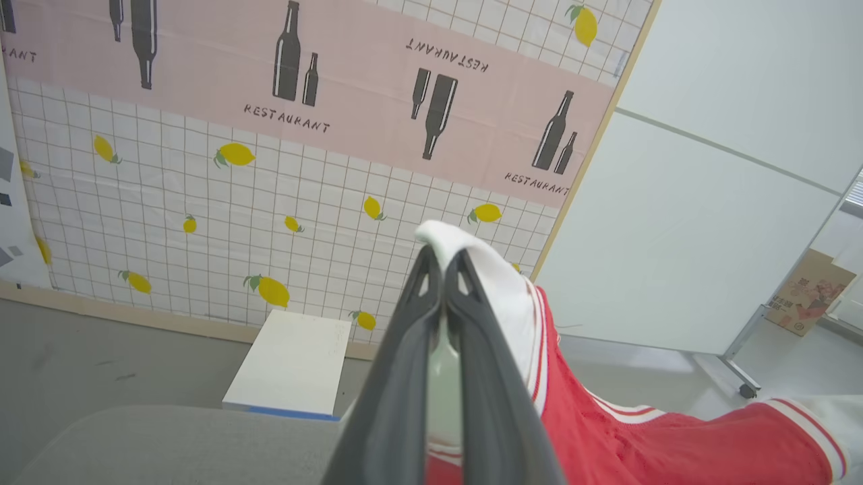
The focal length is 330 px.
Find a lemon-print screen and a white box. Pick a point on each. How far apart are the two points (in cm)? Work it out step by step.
Lemon-print screen: pixel (202, 188), depth ≈ 75.1 cm
White box: pixel (290, 364), depth ≈ 77.8 cm
Gap in the image plane ≈ 46.3 cm
Depth gap = 77.8 - 75.1 = 2.7 cm
Distance = √(gap in the image plane² + depth gap²) = √(46.3² + 2.7²) = 46.4 cm
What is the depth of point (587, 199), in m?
1.058
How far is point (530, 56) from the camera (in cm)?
69.7
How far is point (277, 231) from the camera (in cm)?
81.4
